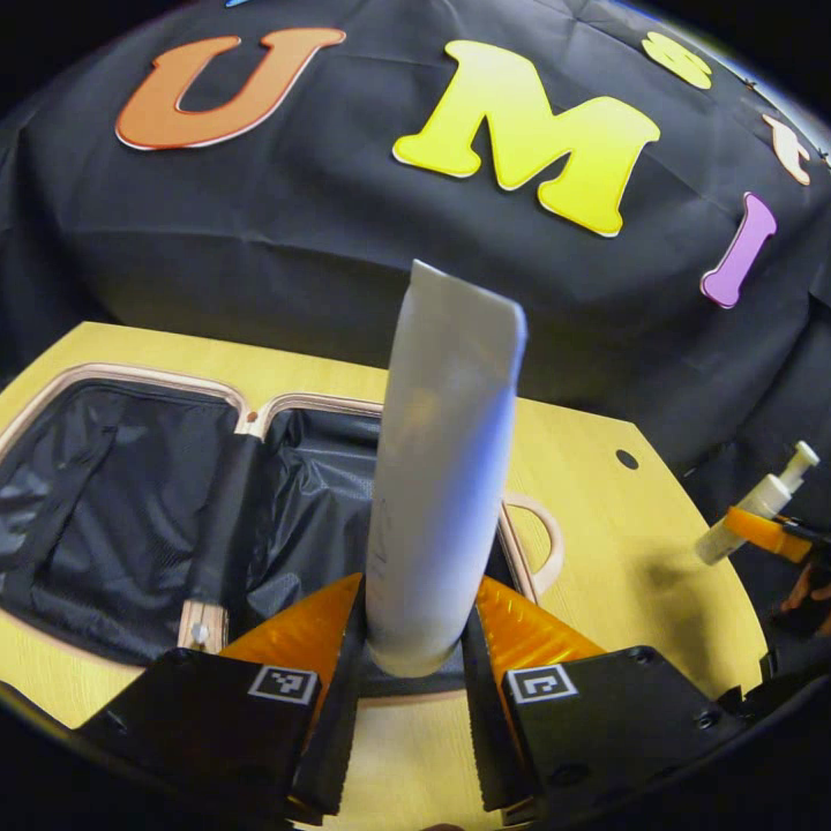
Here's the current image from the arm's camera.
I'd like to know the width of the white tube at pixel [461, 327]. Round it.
3 cm.
